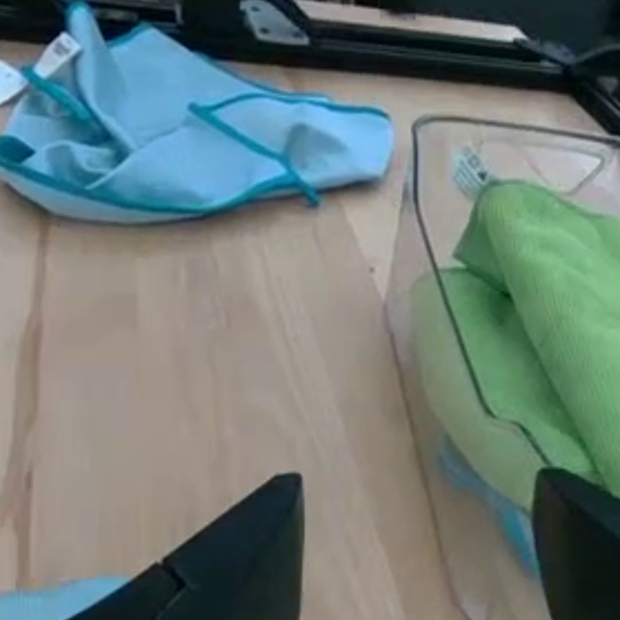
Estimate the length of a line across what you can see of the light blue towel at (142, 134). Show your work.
Real span ≈ 21.5 cm
Edges: (27, 93), (316, 197)
Span in the image = √((316 - 27)² + (197 - 93)²) = 307 px
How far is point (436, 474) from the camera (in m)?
0.338
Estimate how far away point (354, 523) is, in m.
0.310
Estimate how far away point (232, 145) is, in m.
0.488
